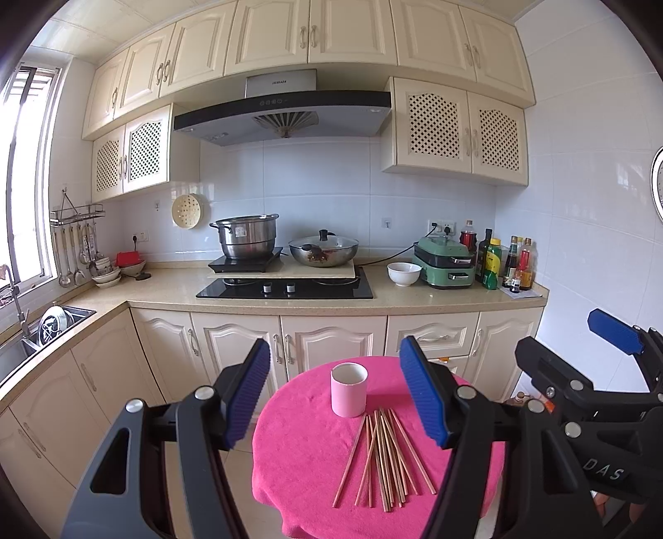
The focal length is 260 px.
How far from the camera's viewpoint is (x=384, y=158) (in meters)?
1.15

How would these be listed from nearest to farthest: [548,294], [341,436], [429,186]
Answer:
[341,436], [548,294], [429,186]

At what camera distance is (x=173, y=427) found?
0.07 meters

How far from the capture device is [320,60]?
744 millimetres

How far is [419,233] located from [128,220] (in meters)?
1.96

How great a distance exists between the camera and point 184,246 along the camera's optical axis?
142.9 cm

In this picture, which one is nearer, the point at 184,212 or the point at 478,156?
the point at 478,156

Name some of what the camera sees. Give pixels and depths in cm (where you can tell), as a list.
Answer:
- kitchen counter [174,285]: 112.3 cm
- white bowl [404,273]: 104.0 cm
- sink [15,356]
- upright pink cup [349,389]: 48.7 cm
- steel pot [246,237]: 103.0 cm
- pink cloth [306,447]: 43.2 cm

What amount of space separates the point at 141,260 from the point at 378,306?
1.53 meters

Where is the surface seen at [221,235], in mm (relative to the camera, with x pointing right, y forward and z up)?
(-494, 1041, 186)

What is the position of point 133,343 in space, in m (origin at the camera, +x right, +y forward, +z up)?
(-0.990, 0.942, -0.328)

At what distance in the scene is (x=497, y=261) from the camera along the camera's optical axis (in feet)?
3.22

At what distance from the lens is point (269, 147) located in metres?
1.25

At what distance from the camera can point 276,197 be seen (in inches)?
52.67

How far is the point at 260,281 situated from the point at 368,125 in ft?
2.88

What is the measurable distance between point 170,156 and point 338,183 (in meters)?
0.91

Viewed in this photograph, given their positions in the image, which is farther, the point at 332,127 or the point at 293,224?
the point at 293,224

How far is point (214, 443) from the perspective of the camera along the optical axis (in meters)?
0.06
